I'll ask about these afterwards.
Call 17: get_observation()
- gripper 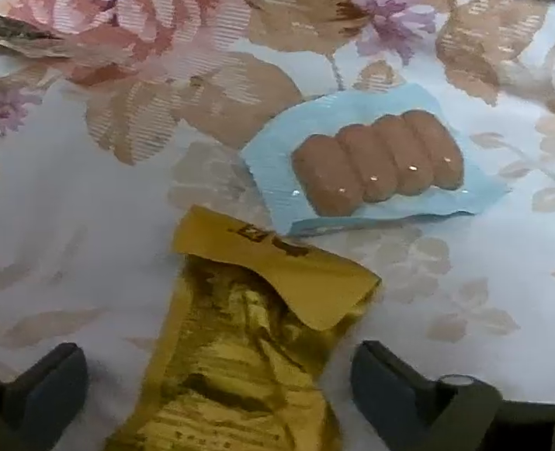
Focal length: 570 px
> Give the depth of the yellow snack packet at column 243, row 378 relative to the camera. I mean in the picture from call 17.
14.7 cm
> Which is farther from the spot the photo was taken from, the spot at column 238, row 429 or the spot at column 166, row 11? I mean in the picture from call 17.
the spot at column 166, row 11
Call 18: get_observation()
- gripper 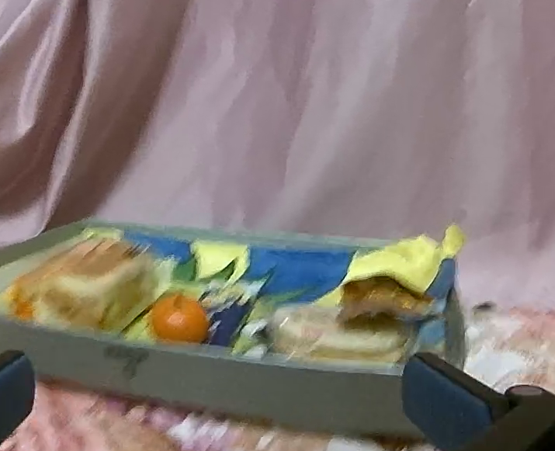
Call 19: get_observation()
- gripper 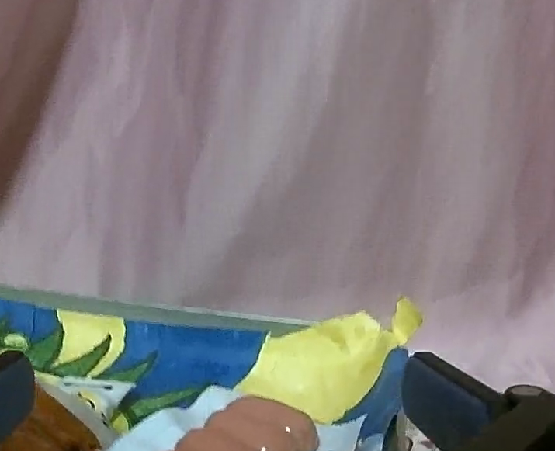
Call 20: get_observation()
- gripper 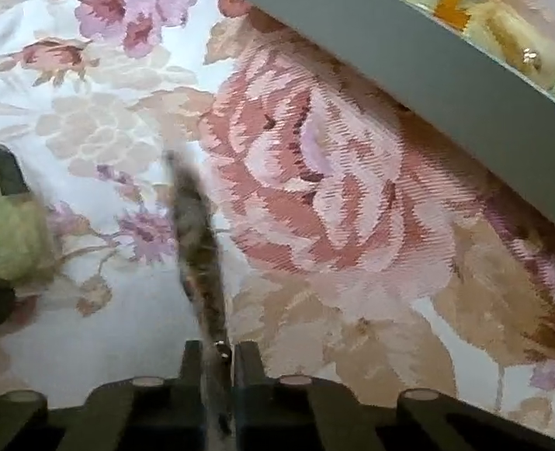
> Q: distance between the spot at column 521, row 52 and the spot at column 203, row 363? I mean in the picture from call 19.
34.4 cm
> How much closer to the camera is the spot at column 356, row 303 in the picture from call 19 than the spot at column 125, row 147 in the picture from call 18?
16.7 cm
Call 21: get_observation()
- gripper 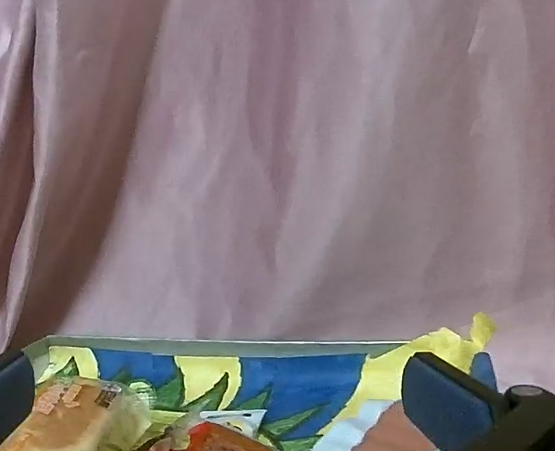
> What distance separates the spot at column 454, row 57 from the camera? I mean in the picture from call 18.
54.7 cm
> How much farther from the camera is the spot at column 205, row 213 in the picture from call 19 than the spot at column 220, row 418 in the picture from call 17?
31.1 cm
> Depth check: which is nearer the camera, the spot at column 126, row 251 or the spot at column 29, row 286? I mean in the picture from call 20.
the spot at column 29, row 286
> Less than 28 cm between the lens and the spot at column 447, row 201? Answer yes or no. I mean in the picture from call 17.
yes
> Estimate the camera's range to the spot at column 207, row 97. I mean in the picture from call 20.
28.8 cm
